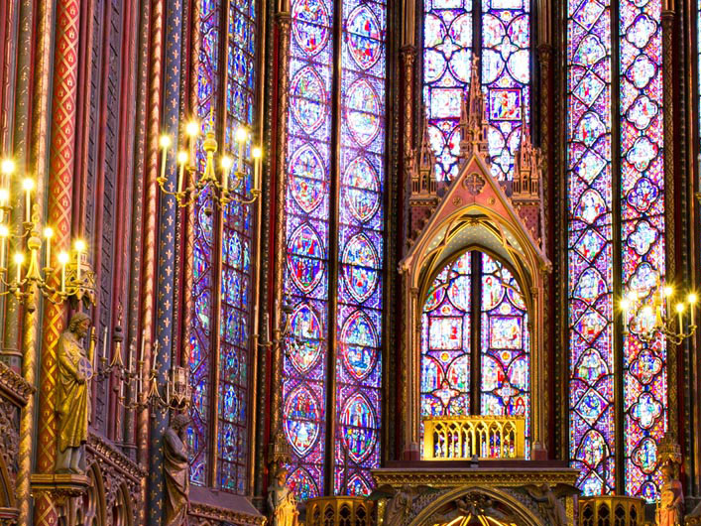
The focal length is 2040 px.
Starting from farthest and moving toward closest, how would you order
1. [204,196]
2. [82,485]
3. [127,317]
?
[204,196], [127,317], [82,485]

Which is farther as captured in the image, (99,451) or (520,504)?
(520,504)

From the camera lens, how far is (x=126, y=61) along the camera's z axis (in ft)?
82.5

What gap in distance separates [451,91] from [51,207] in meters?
15.2

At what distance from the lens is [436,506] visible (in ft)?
95.7

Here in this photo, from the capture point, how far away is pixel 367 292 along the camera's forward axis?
3408cm

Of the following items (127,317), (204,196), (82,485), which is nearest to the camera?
(82,485)

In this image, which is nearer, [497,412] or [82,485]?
[82,485]

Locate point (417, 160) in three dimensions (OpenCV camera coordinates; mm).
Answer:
(1081, -1644, 32620)

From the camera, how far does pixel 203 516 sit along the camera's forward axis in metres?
28.9

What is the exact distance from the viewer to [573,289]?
34.3 meters

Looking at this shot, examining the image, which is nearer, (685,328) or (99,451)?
(99,451)

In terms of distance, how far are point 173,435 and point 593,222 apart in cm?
1089

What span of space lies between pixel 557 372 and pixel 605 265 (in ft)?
6.95

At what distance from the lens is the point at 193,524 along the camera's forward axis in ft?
93.4

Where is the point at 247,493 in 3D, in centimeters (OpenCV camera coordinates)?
(-159, 356, 3163)

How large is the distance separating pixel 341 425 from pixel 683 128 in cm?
746

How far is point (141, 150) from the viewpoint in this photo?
26.0 m

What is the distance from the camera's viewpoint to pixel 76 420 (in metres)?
20.7

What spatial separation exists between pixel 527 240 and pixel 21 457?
13.0 metres

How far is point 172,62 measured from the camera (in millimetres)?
27323

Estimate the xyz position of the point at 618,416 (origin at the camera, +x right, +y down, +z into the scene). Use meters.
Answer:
(4.43, 2.54, 33.51)

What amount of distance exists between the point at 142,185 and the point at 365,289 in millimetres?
8730
